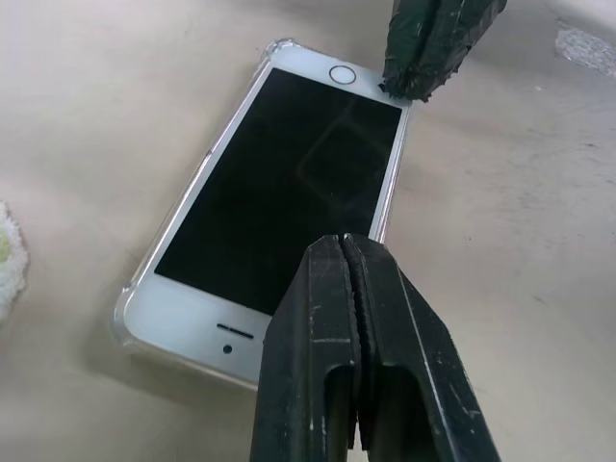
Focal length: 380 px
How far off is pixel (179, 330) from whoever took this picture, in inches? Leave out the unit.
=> 3.5
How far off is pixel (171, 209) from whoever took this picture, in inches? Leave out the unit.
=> 4.3
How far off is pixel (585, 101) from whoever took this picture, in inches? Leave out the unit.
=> 6.7
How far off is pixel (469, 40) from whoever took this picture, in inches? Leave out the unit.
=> 4.7
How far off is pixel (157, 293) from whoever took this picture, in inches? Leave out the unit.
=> 3.7
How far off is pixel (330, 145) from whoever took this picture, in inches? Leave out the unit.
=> 5.0
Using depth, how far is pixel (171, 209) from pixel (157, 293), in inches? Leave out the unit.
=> 1.0
